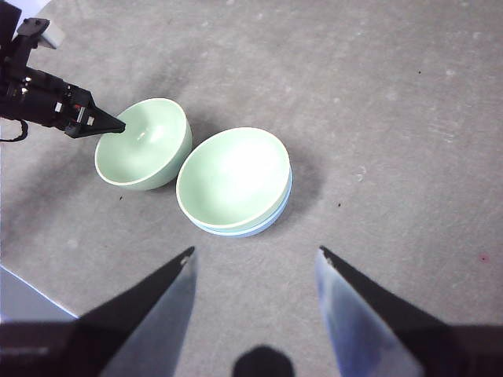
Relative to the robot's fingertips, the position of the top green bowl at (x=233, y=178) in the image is higher.
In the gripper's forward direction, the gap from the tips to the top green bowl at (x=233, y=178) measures 32 cm.
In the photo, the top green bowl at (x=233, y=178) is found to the left of the gripper.
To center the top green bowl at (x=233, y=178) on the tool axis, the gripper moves 3 cm to the left and 9 cm down.
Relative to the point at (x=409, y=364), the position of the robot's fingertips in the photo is higher.
